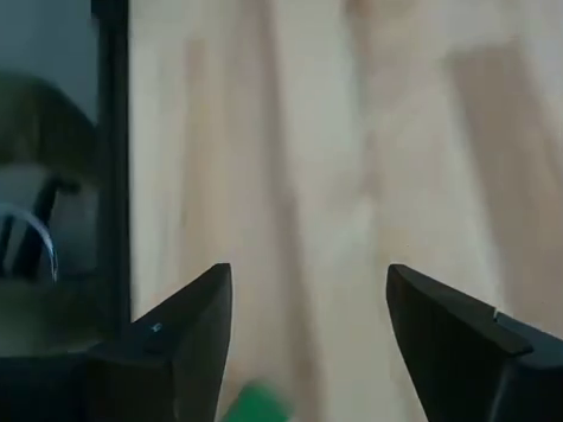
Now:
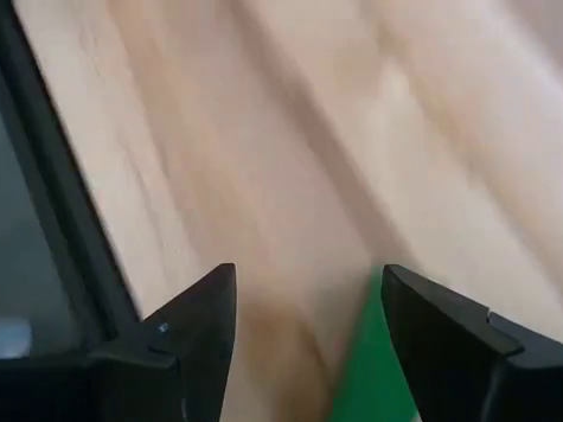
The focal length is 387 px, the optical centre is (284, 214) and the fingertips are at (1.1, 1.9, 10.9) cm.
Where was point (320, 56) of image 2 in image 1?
[318, 178]
